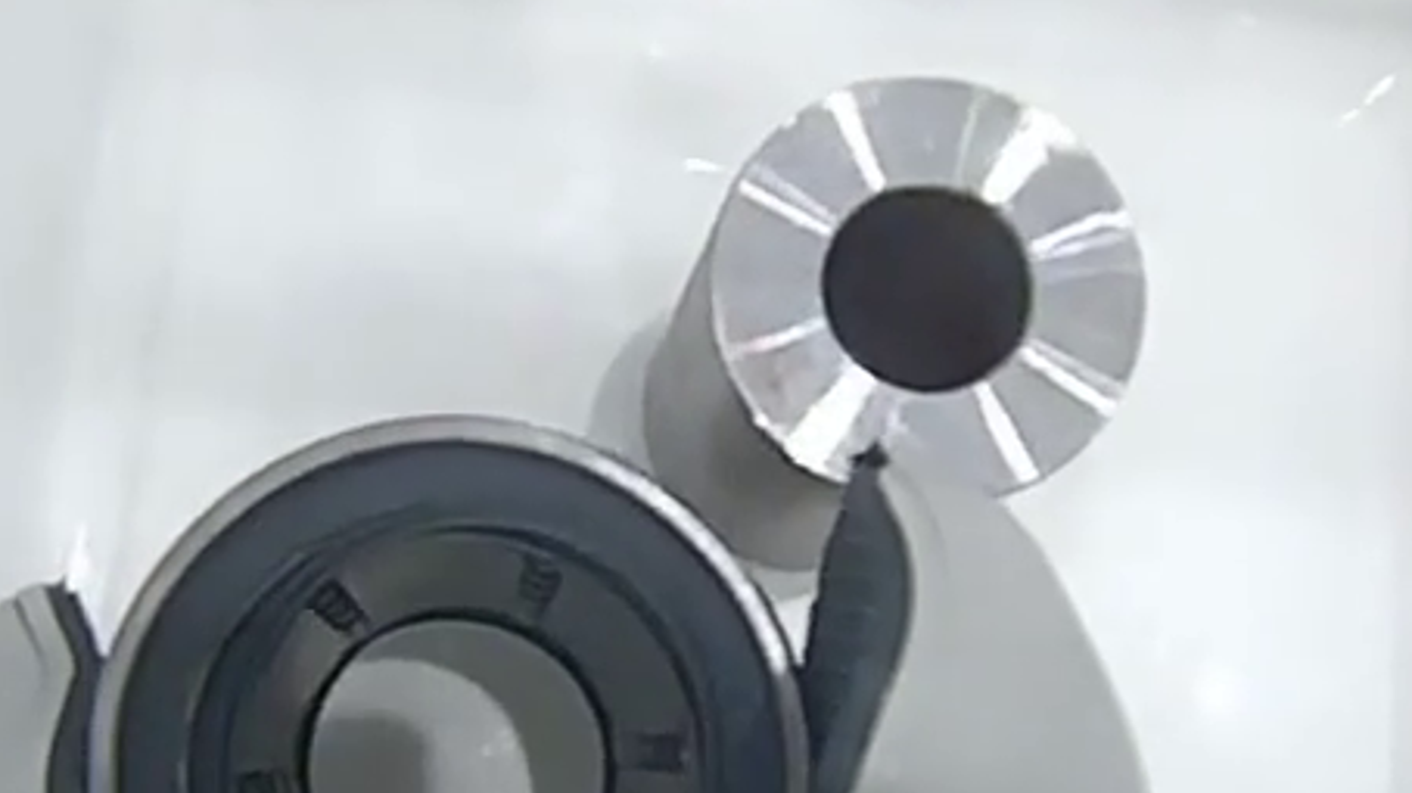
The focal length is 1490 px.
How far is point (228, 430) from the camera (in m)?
0.174
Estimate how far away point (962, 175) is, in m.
0.127
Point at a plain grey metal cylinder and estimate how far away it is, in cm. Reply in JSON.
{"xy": [915, 278], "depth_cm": 12.7}
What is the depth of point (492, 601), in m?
0.112
